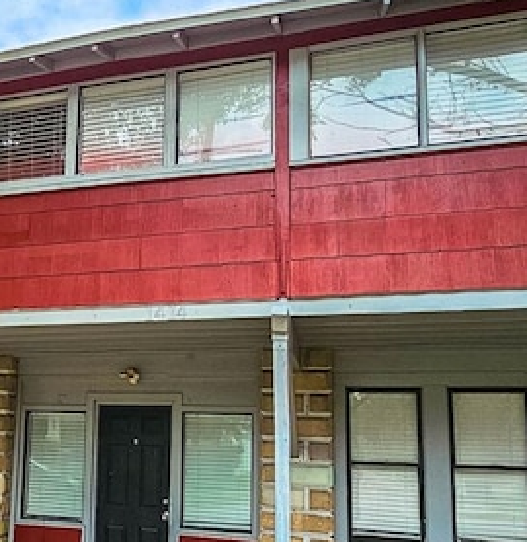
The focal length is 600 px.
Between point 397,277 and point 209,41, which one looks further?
point 209,41

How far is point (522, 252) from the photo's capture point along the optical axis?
155 inches

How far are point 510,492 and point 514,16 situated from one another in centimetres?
366

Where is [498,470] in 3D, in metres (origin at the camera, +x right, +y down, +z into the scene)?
(1.99, 1.69, 4.72)

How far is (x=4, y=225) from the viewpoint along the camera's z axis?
5.37 metres

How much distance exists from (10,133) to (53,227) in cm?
113

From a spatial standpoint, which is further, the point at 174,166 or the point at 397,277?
the point at 174,166

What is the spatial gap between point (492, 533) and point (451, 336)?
5.51 ft

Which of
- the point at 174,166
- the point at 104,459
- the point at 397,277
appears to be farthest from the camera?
the point at 104,459

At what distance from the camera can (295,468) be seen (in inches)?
203

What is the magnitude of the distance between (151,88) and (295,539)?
4066mm

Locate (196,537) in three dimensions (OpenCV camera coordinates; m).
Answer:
(-0.65, 2.63, 5.63)

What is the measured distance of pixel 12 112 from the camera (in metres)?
5.79

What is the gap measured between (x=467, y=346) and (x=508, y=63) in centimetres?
222

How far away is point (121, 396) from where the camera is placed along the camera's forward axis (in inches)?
248

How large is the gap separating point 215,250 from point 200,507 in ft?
8.92

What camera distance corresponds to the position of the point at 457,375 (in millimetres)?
5014

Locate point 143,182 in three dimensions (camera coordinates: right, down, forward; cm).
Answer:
(-94, -67, 504)

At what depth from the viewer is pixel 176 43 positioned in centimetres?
514

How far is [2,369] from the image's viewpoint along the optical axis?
6631 millimetres

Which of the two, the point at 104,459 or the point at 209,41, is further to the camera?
the point at 104,459

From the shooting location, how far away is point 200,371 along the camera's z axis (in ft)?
19.7

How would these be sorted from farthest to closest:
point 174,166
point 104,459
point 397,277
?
point 104,459 → point 174,166 → point 397,277
